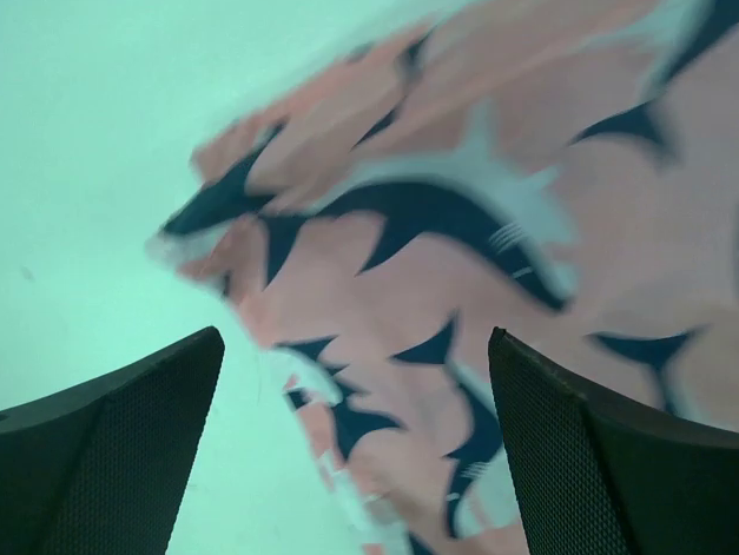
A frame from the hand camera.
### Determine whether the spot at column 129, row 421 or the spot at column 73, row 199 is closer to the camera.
The spot at column 129, row 421.

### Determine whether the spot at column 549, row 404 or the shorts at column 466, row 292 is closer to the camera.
The spot at column 549, row 404.

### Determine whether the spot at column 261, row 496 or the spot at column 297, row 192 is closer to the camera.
The spot at column 297, row 192.

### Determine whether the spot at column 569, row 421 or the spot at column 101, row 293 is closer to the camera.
The spot at column 569, row 421.

